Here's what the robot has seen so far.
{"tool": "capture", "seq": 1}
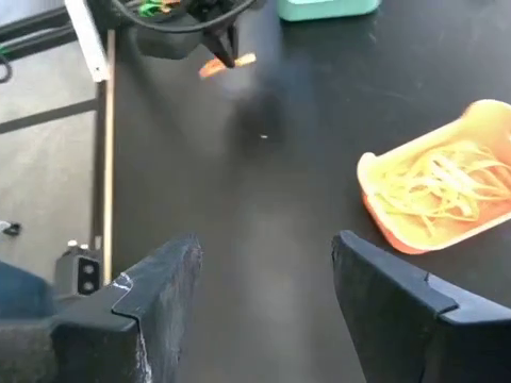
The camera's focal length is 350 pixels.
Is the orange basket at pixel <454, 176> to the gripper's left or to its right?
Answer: Looks like right.
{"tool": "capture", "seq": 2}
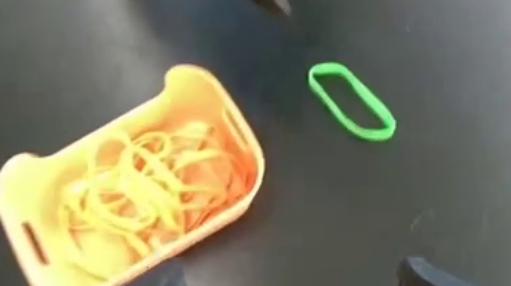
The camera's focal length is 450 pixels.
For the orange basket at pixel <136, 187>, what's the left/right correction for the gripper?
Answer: I'd say 9.4 cm left.
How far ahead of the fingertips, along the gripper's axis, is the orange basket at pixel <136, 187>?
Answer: The orange basket at pixel <136, 187> is 20.2 cm ahead.
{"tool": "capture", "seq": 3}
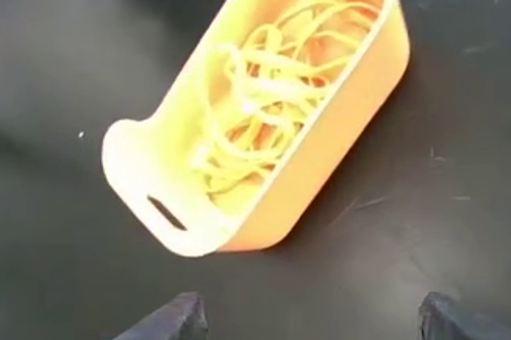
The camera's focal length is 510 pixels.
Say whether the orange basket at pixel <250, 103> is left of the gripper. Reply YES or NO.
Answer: YES
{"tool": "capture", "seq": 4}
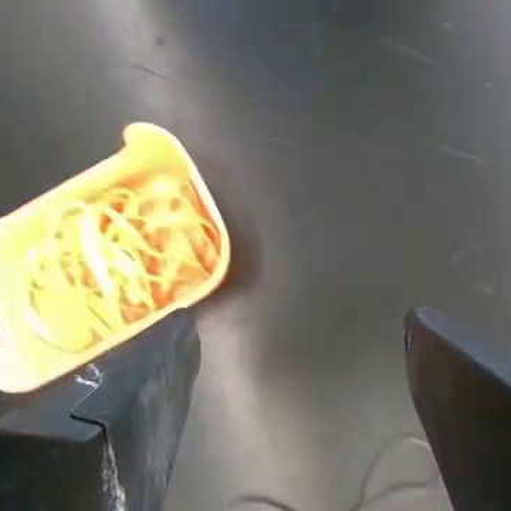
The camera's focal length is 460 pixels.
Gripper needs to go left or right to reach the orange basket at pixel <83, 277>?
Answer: Left for the orange basket at pixel <83, 277>.
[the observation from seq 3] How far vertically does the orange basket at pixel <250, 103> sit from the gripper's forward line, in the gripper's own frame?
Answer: Go 2.6 cm up.
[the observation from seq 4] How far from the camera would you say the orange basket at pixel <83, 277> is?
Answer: Its depth is about 28.9 cm.
